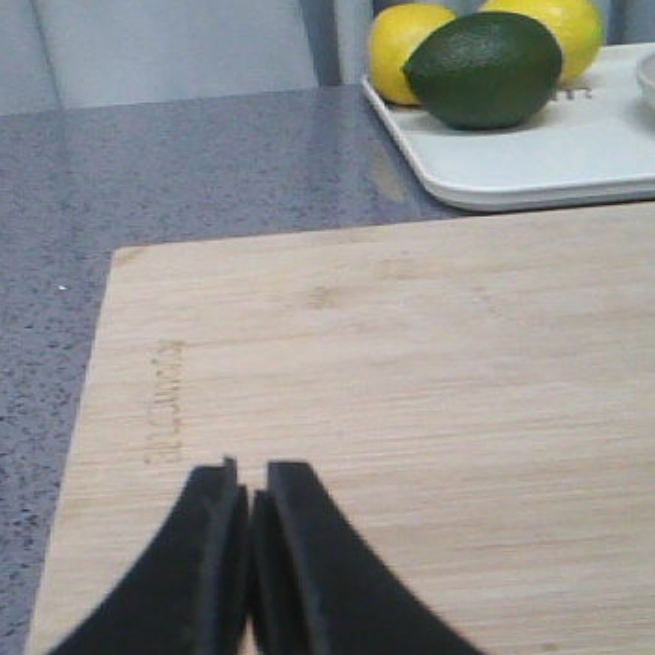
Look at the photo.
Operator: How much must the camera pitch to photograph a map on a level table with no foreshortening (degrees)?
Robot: 61 degrees
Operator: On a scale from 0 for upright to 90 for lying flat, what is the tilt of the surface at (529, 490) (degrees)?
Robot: 89 degrees
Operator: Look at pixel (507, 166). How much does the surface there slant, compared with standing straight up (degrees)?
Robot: 89 degrees
